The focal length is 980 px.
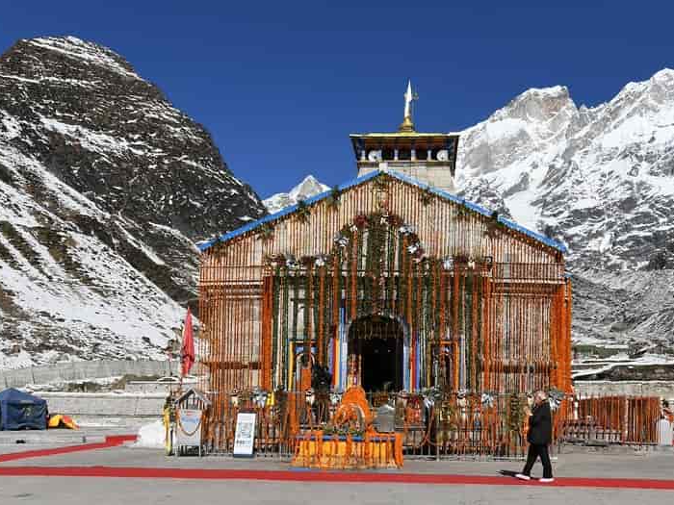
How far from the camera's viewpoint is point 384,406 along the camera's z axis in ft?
65.6

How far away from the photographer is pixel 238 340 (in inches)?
1063

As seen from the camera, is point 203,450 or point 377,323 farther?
point 377,323

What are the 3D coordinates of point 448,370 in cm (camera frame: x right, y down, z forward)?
(308, 328, 2704)

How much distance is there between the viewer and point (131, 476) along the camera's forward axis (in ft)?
53.2

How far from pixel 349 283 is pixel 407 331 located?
2.06 meters

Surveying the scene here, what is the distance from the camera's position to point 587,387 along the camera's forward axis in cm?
4852

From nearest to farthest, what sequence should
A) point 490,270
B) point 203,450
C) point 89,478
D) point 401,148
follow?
point 89,478 < point 203,450 < point 490,270 < point 401,148

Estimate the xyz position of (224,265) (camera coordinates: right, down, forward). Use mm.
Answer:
(-3164, 380, 27671)

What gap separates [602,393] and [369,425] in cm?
3079

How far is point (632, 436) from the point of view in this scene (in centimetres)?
2412

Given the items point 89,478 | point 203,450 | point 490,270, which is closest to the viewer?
point 89,478

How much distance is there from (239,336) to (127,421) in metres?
13.3

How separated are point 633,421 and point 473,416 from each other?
577cm

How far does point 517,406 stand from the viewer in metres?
20.2

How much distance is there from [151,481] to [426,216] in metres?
14.1

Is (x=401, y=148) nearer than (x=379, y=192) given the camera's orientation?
No

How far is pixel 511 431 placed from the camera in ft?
67.0

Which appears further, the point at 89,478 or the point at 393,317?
the point at 393,317

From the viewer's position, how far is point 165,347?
78948 mm

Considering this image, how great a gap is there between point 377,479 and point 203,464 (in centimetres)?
423

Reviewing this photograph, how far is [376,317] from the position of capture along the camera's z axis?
2766 centimetres

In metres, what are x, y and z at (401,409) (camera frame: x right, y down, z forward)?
(1.41, 3.46, 21.59)
